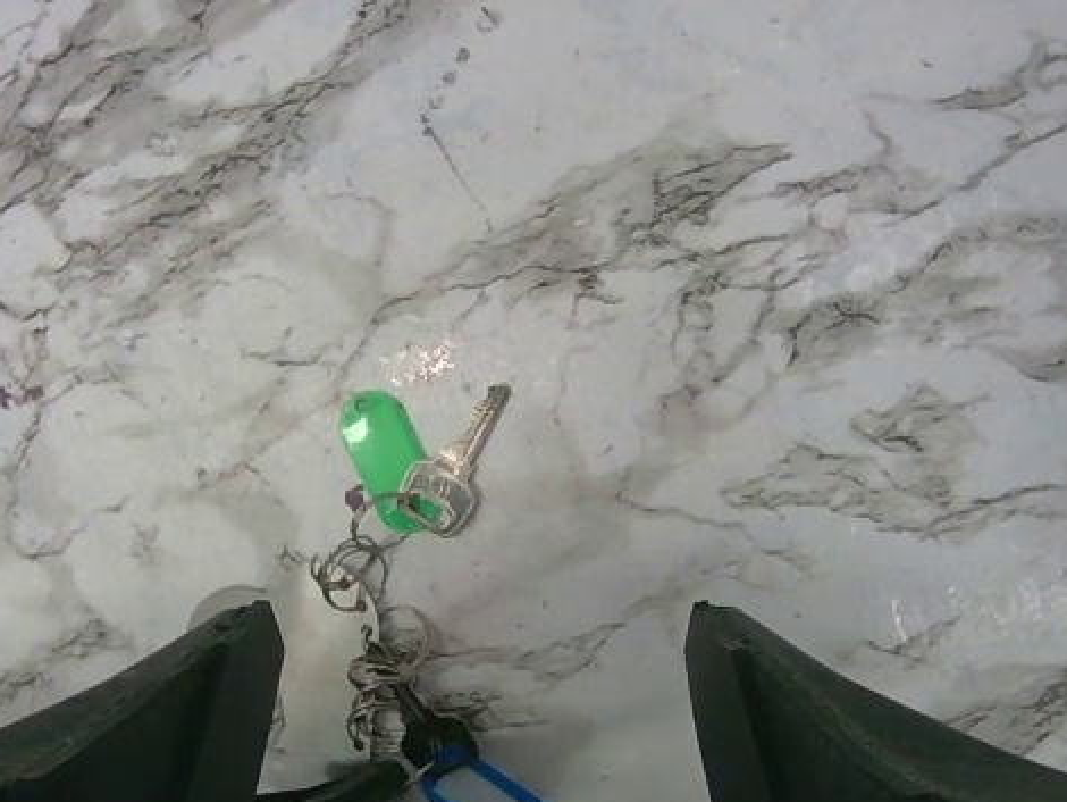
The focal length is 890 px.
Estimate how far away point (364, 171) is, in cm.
28.8
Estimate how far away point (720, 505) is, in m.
0.27
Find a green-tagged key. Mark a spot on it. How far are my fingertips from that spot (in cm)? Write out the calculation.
Where the fingertips would meet: pixel (478, 632), depth: about 14.9 cm
Green-tagged key: pixel (377, 430), depth: about 29.2 cm
Ahead = object depth - fingertip depth = 29.2 - 14.9 = 14.3 cm
Right of the fingertips: about -3.8 cm
Down from the fingertips: about -4.7 cm
Straight-line distance = sqrt(ahead^2 + right^2 + down^2) = sqrt(14.3^2 + (-3.8)^2 + (-4.7)^2) = 15.5 cm
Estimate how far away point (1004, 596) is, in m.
0.25
